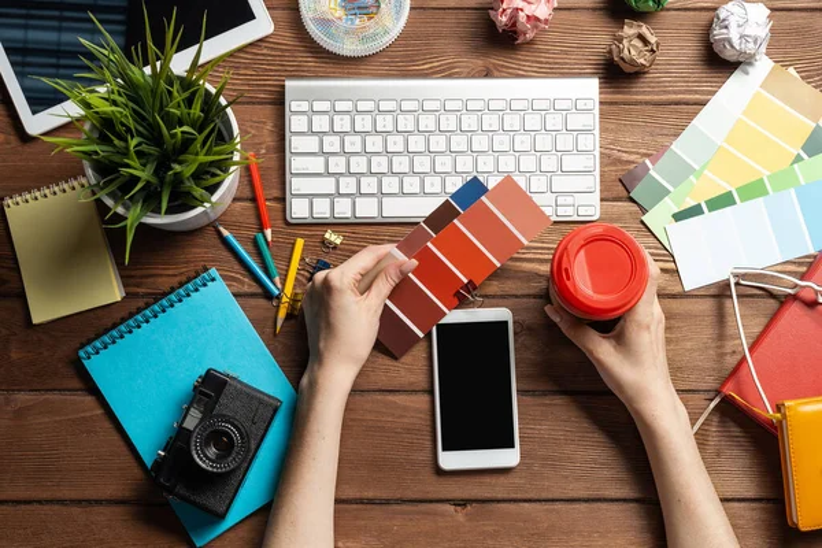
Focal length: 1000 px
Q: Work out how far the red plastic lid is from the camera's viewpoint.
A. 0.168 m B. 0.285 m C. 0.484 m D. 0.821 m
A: D
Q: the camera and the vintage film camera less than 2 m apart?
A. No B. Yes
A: B
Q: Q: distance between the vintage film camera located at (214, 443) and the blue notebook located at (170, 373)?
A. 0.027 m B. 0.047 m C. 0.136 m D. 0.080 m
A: D
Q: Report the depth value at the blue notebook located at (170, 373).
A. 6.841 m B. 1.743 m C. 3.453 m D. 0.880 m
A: D
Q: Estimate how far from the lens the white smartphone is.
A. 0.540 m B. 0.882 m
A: B
